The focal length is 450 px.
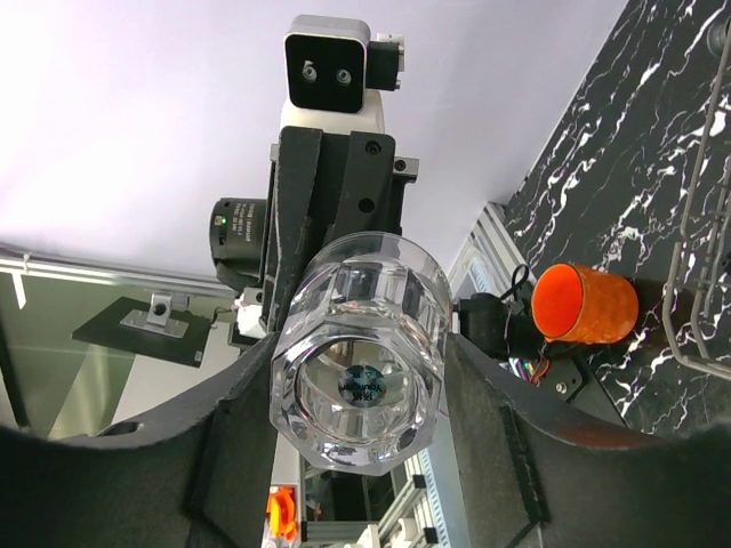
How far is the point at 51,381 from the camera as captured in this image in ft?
10.849

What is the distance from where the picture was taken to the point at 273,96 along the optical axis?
675mm

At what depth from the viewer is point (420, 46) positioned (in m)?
0.654

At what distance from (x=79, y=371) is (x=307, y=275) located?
12.573 ft

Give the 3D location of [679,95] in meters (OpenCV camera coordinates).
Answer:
(0.346, -0.206, 0.495)

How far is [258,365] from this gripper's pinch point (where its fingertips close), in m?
0.048

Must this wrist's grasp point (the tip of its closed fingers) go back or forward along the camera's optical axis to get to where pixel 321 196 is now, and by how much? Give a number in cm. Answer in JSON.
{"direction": "forward", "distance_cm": 7.2}

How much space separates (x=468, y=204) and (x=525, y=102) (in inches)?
8.09

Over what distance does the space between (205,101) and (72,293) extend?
2734mm

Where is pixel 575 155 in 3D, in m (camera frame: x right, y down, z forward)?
(0.297, -0.178, 0.644)

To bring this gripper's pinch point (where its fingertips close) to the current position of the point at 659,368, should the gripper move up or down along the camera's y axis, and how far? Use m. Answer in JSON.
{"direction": "down", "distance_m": 0.076}

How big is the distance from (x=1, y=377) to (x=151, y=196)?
340.7 centimetres

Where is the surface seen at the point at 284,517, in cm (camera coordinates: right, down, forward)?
(-43.0, 121.0, 224.7)

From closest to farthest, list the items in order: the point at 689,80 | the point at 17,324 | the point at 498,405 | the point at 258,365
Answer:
1. the point at 498,405
2. the point at 258,365
3. the point at 689,80
4. the point at 17,324

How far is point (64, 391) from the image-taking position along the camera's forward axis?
11.085 ft

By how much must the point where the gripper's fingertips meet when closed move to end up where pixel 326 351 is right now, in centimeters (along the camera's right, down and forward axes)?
(-1.0, 0.0, -2.7)

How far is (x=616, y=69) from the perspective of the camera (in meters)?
0.591

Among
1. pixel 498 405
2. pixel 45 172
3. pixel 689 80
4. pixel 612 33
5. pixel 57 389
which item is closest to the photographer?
pixel 498 405

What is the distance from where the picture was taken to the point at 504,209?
83.5 cm

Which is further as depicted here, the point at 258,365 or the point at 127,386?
the point at 127,386

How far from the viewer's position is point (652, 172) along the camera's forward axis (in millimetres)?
515

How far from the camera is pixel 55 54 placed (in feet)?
1.968

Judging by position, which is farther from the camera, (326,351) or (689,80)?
(689,80)

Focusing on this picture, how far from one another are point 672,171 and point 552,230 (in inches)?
7.69

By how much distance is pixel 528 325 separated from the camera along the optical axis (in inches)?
24.33

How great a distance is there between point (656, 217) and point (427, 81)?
38.2cm
